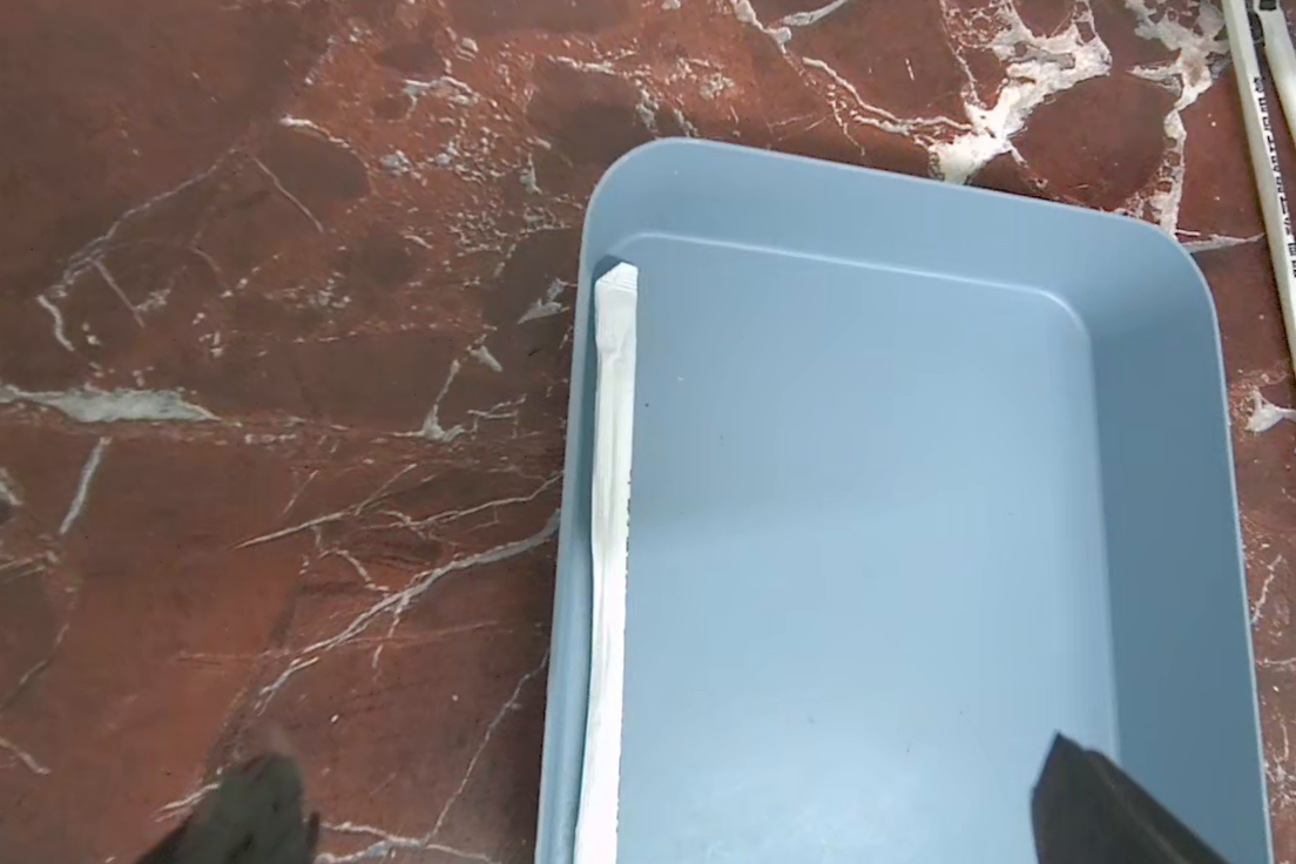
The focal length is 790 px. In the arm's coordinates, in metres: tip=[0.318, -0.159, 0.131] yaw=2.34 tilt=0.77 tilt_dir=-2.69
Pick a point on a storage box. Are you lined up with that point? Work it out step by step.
Storage box: at (864, 494)
Spot straight below the gripper: (553, 672)
Error right in the picture ≈ 0.089 m
Error up in the picture ≈ 0.040 m
Picture right, in the arm's axes = (cos(yaw), sin(yaw)) = (cos(2.34), sin(2.34)) = (-0.696, 0.718)
Picture up, in the arm's axes = (-sin(yaw), cos(yaw)) = (-0.718, -0.696)
Move = error right × picture right + error up × picture up = 0.089 × (-0.696, 0.718) + 0.040 × (-0.718, -0.696) = (-0.091, 0.036) m
New position = tip + move = (0.318, -0.159) + (-0.091, 0.036) = (0.227, -0.123) m
Length of the move = √((-0.091)² + 0.036²) = 0.098 m
Lined up (within 0.02 m)? 0.098 ≥ 0.02, so no
